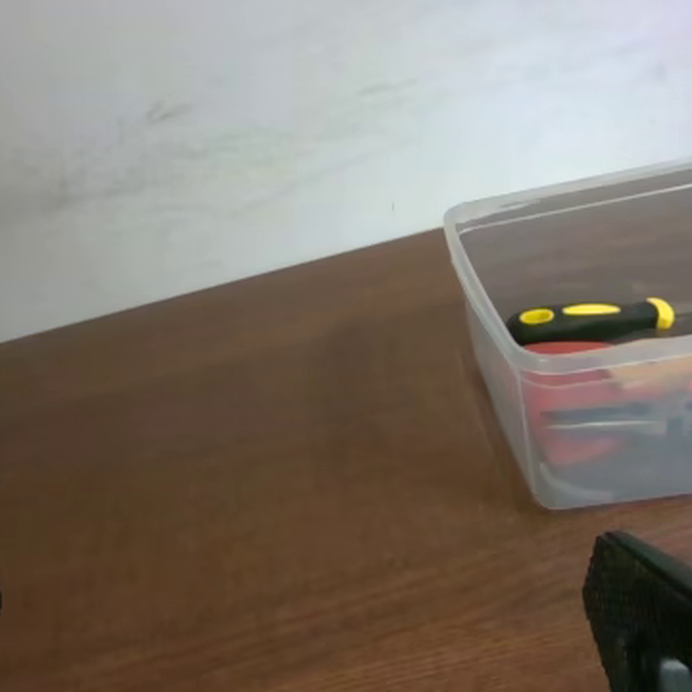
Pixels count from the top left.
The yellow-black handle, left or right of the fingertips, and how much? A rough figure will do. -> right: 183 millimeters
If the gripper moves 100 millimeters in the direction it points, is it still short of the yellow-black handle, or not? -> yes
